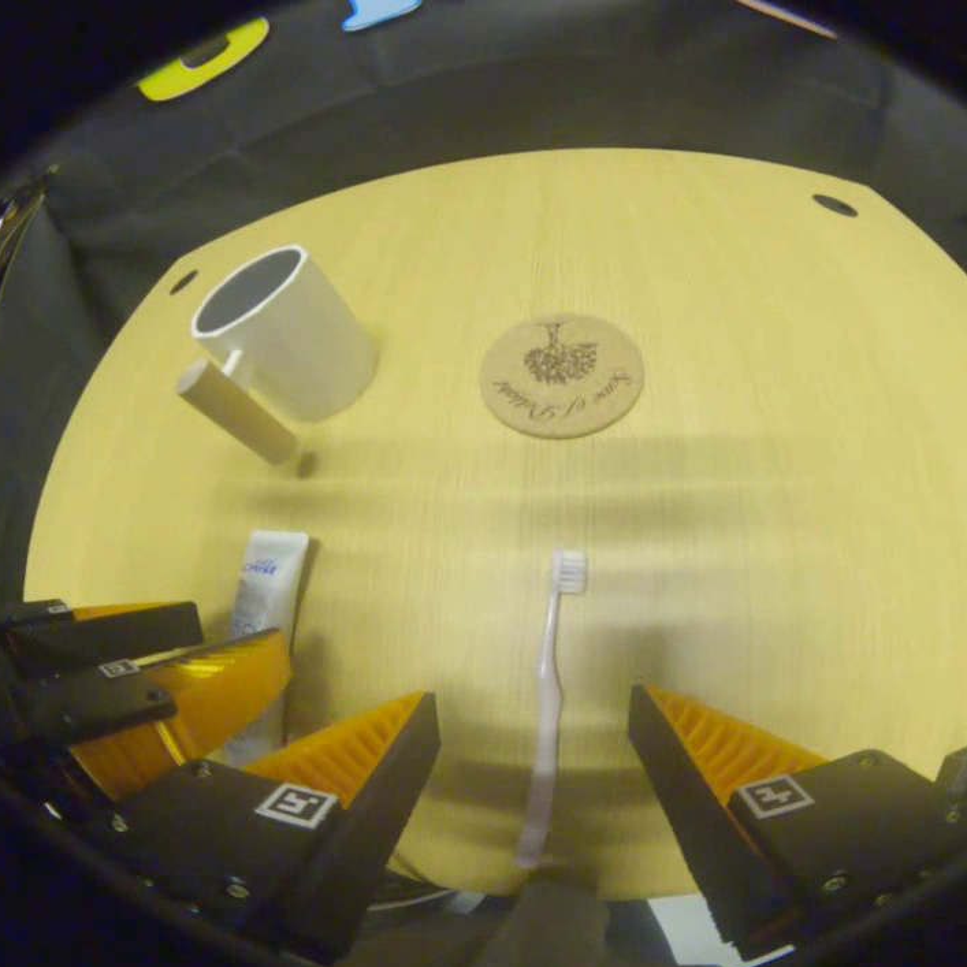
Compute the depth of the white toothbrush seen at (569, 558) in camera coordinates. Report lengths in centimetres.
I'd estimate 20.9 cm.
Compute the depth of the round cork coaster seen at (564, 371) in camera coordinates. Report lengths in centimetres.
I'd estimate 24.8 cm.
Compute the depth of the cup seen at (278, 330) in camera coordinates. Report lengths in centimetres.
I'd estimate 18.7 cm.
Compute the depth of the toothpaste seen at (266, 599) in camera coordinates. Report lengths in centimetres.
I'd estimate 20.4 cm.
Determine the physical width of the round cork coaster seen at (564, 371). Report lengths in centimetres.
I'd put it at 9.8 cm.
